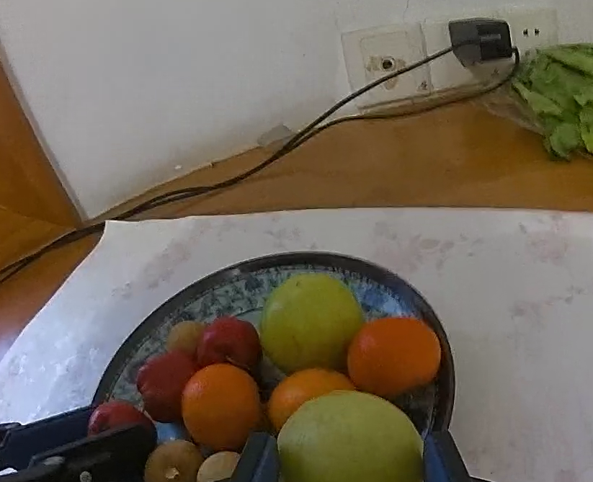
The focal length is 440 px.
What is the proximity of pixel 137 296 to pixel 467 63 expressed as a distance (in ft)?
1.35

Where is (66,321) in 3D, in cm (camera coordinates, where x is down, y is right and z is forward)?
(5.3, -17.9, 31.0)

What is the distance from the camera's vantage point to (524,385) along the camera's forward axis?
0.16 metres

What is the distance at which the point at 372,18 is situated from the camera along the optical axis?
429 millimetres

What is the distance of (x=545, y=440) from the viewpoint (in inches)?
5.47

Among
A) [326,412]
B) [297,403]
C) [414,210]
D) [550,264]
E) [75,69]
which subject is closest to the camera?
[326,412]

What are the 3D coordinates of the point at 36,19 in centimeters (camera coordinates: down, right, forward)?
(-23.9, -26.7, 36.0)

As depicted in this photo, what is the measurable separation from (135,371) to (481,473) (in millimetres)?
178

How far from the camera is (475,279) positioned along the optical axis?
8.78 inches

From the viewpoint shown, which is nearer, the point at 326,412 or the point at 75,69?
the point at 326,412

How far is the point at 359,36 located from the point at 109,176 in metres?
0.30

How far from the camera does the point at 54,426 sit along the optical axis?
6.40 inches

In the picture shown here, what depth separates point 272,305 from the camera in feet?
0.60

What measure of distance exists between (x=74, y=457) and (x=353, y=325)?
118mm

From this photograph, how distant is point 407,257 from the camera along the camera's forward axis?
256 millimetres

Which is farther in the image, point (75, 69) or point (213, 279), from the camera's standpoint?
point (75, 69)

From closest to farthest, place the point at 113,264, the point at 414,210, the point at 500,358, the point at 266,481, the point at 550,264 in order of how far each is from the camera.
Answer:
the point at 266,481 < the point at 500,358 < the point at 550,264 < the point at 414,210 < the point at 113,264

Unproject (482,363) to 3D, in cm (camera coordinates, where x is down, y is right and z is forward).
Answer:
(5.2, 8.1, 17.9)

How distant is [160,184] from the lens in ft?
1.59

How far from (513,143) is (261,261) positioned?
0.788ft

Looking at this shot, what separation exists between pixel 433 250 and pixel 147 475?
194 mm

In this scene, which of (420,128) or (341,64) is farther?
(341,64)

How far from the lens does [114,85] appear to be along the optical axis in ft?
1.38
